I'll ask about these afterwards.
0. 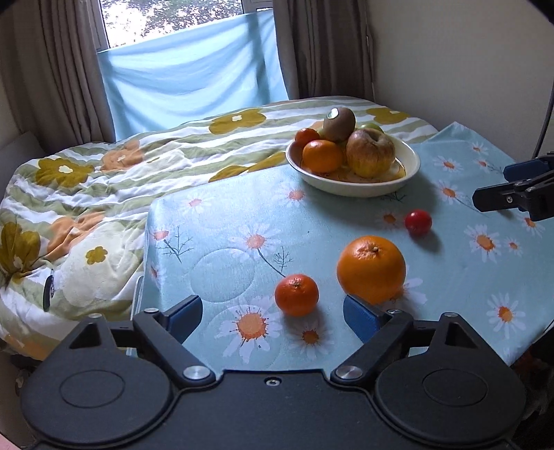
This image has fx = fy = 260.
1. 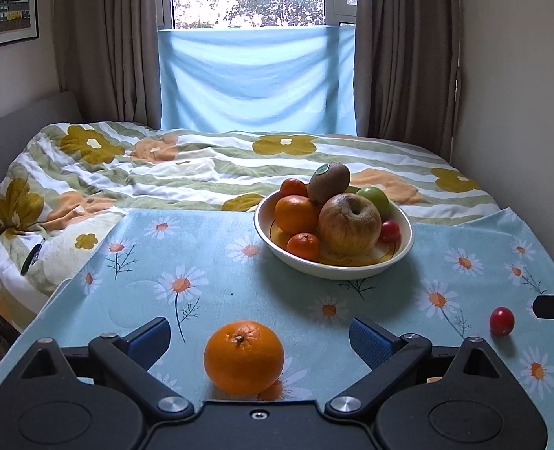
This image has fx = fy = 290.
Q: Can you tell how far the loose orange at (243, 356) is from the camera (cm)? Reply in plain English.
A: 18.3 centimetres or so.
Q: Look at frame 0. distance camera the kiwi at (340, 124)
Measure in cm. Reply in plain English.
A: I'd say 32.4 centimetres.
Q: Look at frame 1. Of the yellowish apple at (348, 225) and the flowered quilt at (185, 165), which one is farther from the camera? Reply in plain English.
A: It would be the flowered quilt.
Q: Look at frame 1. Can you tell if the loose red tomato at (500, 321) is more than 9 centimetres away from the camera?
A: yes
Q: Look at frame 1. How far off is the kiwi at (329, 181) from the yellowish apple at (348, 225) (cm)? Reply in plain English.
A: roughly 6.8 centimetres
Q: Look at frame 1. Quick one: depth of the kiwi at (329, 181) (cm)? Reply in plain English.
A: The depth is 34.0 centimetres.
